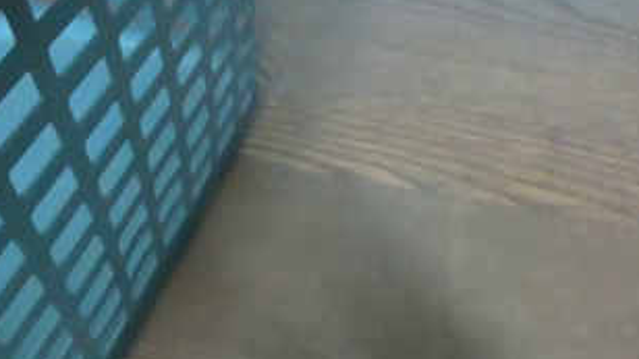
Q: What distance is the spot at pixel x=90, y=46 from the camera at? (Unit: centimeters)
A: 25.6 centimeters
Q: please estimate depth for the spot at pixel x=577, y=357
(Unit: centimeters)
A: 38.1 centimeters
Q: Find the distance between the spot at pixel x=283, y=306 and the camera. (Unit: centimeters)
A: 41.2 centimeters
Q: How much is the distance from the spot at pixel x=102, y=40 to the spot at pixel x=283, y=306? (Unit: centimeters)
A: 20.5 centimeters
